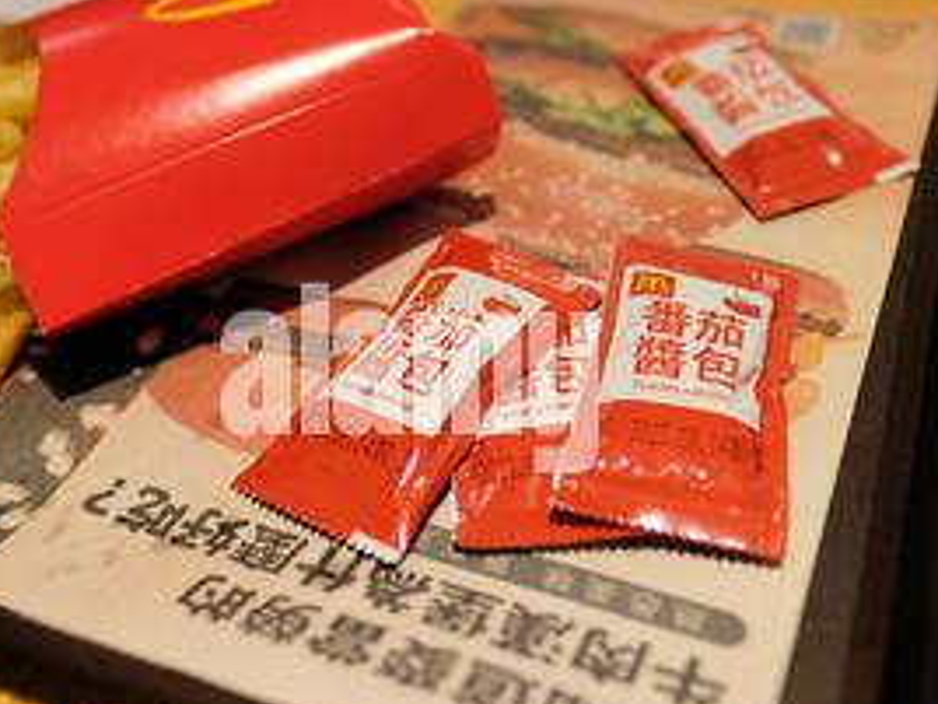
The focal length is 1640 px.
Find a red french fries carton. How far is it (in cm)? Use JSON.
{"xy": [229, 117], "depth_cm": 36.3}
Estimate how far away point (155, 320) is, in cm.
38.4
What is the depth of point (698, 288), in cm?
35.9
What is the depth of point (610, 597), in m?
0.314
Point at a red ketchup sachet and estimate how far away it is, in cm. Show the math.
Location: (411, 397)
Edge pixels: (306, 523), (533, 257)
Size in pixels = √((533 - 306)² + (523 - 257)²) = 350 px
Real size ≈ 7.3 cm
Distance from the camera = focal length · real size / size in pixels = 1640 · 7.3 / 350 = 34.2 cm
